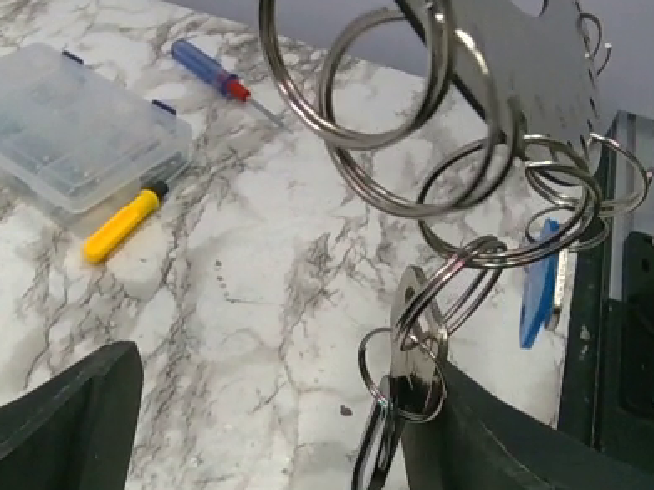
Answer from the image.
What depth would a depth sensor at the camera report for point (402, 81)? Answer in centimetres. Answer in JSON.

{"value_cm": 75.6}

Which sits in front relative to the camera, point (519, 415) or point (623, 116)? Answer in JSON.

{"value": "point (519, 415)"}

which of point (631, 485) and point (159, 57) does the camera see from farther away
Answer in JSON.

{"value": "point (159, 57)"}

